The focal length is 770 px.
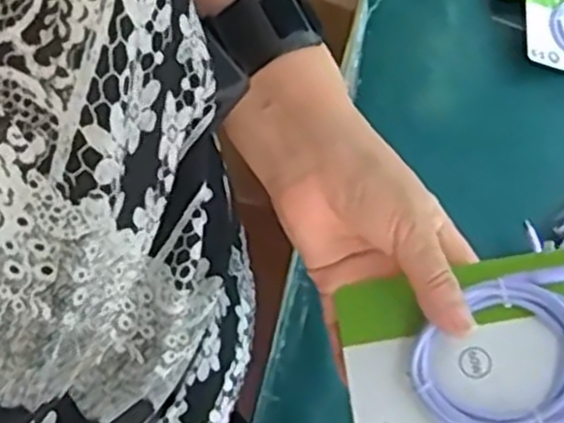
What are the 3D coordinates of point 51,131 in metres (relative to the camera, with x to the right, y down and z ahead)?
(-0.065, -0.023, 0.216)

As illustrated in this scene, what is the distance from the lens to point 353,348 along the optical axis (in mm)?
389

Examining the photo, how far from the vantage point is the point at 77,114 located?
0.719 ft

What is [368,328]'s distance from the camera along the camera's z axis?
0.394 metres

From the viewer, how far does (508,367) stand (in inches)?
14.66

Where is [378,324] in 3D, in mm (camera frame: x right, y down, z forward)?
(49, 57, 394)

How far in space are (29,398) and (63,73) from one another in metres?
0.090

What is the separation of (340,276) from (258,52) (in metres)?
0.123

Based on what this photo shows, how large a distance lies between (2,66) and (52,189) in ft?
0.119

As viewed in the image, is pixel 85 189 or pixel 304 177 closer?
pixel 85 189

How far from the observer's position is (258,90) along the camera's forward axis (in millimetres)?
373

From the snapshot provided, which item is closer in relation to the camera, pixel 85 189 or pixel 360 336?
pixel 85 189

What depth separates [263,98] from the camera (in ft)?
1.223

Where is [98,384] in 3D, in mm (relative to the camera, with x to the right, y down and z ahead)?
(-71, 67, 302)

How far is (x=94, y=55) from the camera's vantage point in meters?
0.219

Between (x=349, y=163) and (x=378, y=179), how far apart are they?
15mm

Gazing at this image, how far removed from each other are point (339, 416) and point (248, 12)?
382 millimetres

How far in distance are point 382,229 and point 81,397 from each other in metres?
0.155

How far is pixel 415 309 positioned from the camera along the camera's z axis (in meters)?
0.393

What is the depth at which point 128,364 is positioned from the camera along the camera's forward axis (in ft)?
1.004
